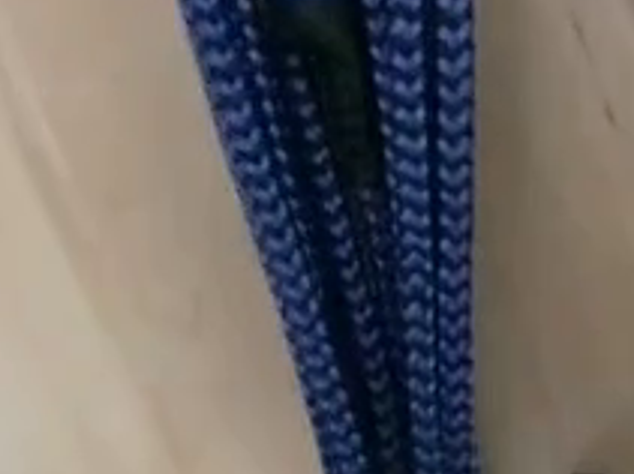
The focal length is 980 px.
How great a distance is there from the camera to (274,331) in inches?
4.41

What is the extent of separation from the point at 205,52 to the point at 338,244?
22mm

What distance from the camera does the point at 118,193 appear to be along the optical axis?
0.378 feet

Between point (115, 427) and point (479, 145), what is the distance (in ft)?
0.198

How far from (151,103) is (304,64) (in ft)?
0.078

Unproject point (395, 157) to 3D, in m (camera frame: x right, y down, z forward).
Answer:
(0.007, -0.007, 0.090)

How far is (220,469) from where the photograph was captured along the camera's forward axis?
0.393ft

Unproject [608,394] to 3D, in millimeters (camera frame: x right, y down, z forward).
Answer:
(30, 16, 99)

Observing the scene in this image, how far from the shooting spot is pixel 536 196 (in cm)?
9.7

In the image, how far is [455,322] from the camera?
9.3 cm

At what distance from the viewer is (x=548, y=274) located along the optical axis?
0.322 feet

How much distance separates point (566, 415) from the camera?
0.331 feet

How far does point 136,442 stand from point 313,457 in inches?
0.97

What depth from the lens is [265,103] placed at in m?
0.092

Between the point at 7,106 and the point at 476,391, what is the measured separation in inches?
2.50

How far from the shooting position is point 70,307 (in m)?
0.122

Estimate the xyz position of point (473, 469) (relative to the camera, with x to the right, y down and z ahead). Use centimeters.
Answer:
(1.6, 2.4, 9.7)

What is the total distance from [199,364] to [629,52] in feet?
0.196
